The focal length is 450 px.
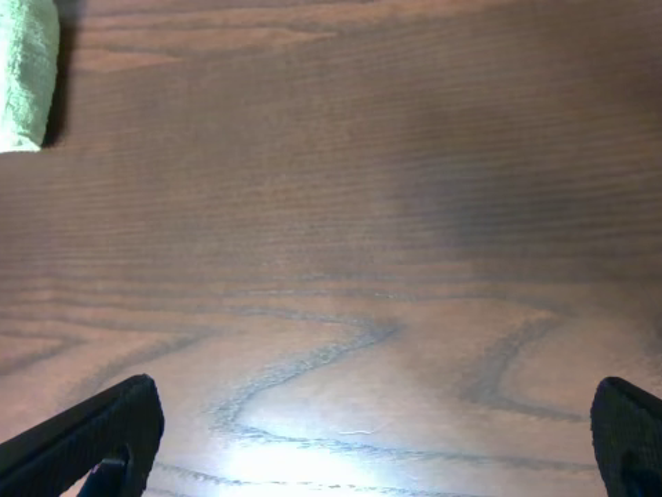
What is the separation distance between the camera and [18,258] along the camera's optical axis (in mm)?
304

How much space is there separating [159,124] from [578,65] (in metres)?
0.255

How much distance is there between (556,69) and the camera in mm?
238

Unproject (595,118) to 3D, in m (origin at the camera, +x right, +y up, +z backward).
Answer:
(0.142, 0.070, -0.228)

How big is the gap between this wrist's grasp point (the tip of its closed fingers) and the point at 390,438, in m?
0.147

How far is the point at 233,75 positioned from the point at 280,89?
0.113 ft

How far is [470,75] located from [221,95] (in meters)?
0.154

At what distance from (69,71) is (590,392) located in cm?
38.0

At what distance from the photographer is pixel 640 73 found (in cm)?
22.6

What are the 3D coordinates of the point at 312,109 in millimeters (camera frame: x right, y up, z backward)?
(-11, 83, -271)

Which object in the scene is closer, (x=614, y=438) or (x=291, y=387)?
(x=614, y=438)

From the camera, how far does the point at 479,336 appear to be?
22.4 cm

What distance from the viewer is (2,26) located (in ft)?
0.948

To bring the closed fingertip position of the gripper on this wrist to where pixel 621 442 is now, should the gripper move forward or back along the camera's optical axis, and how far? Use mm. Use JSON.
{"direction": "back", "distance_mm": 18}

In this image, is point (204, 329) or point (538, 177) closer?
point (538, 177)

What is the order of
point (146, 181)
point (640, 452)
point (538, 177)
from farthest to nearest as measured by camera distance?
point (146, 181) → point (538, 177) → point (640, 452)

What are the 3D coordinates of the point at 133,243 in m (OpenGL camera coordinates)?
(-0.120, 0.003, -0.285)

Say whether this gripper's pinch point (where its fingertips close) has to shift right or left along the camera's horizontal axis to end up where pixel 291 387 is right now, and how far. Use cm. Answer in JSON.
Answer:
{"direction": "left", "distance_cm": 2.9}

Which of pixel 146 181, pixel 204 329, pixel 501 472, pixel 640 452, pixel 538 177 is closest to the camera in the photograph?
pixel 640 452

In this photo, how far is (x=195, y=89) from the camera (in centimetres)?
29.4

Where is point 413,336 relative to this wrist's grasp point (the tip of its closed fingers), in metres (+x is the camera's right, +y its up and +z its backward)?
(0.035, -0.011, -0.138)

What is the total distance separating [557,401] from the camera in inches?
8.23

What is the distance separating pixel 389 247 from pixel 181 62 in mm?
187

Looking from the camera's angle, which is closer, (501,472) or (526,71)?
(501,472)

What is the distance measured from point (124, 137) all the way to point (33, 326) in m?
0.131

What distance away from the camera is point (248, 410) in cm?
24.8

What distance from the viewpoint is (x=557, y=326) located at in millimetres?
215
